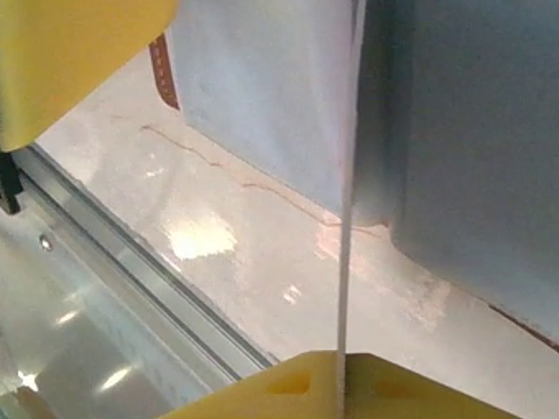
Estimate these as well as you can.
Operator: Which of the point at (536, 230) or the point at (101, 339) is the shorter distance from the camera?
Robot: the point at (536, 230)
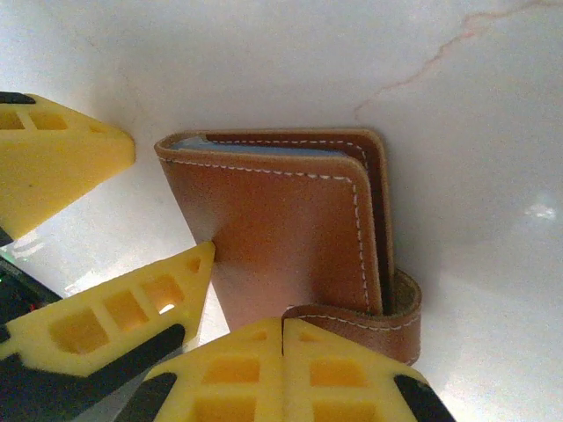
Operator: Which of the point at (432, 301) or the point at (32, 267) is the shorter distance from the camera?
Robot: the point at (432, 301)
